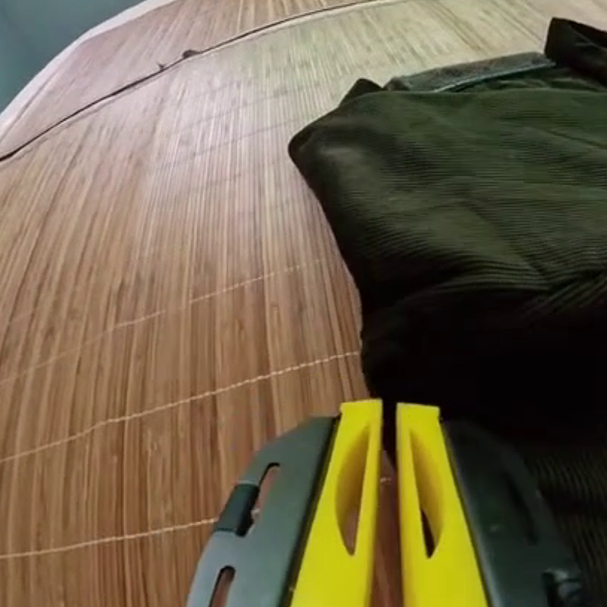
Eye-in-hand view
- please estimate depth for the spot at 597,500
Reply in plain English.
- Roughly 6.5 in.
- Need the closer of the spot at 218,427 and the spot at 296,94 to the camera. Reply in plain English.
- The spot at 218,427, it seems.
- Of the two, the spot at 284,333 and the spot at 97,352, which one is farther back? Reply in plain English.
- Probably the spot at 97,352.
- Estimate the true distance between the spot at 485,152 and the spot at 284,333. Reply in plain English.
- Around 8.3 in, point to point.
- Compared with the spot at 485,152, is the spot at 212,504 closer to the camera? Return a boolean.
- True
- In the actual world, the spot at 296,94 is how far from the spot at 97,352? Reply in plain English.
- That's roughly 15.1 in.
